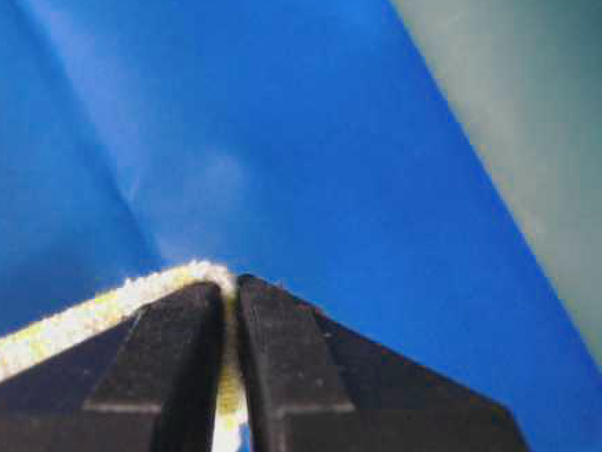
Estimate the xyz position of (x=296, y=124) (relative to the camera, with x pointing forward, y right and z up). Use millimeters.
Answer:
(304, -1, 34)

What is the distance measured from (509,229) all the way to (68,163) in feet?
0.482

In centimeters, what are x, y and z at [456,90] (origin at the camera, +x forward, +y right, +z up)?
(30.1, 5.1, 4.5)

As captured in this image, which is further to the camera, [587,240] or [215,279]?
[587,240]

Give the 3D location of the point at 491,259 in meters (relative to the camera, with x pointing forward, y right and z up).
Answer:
(0.297, 0.062, -0.011)

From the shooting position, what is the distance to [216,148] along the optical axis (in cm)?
29.9

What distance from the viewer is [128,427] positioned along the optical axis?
8.2cm

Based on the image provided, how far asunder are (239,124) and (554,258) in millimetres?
111

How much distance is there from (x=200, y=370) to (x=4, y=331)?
19.3 centimetres

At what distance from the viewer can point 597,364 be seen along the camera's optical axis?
0.955 feet

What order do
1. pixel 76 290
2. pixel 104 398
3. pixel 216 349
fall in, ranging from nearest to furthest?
1. pixel 104 398
2. pixel 216 349
3. pixel 76 290

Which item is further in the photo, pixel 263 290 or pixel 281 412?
pixel 263 290

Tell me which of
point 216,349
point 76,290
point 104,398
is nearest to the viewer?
point 104,398

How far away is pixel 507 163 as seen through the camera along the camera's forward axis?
0.960 ft

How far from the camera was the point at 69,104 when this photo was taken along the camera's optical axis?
0.977 ft

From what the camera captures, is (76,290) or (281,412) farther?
(76,290)

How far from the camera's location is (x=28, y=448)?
0.254 feet

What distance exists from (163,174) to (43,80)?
0.173 ft

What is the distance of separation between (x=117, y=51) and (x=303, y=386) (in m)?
0.232

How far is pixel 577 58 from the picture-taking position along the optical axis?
291 mm

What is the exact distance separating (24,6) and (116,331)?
0.226m

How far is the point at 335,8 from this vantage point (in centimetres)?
32.0

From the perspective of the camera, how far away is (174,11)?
1.027 ft
